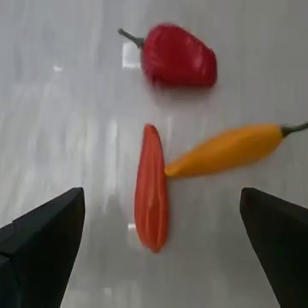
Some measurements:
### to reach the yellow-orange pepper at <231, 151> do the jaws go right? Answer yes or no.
Yes.

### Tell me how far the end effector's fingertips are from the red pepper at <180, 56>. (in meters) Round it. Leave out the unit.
0.07

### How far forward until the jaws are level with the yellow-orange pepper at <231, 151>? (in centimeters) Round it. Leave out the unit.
2

